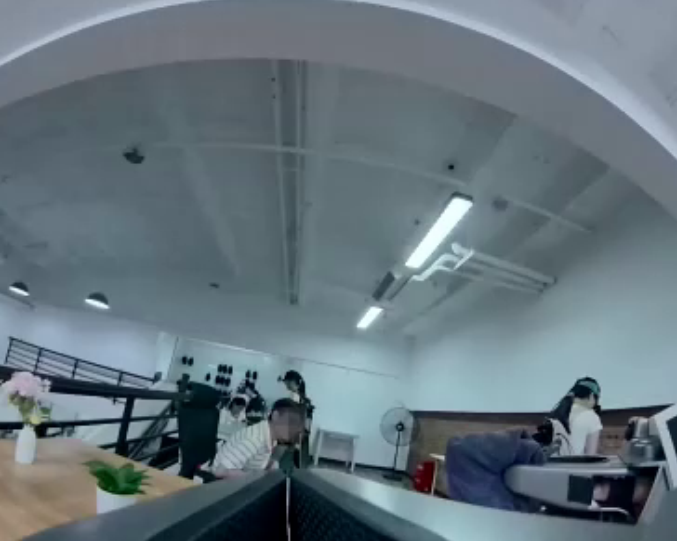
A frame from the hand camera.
farthest of the surface at column 503, row 504 and the surface at column 294, row 231 - The surface at column 294, row 231
the surface at column 519, row 248 depth value - 10.6 ft
more distant: the surface at column 151, row 309 or the surface at column 449, row 224 - The surface at column 151, row 309
more distant of the surface at column 529, row 435 / the surface at column 144, row 225 - The surface at column 144, row 225
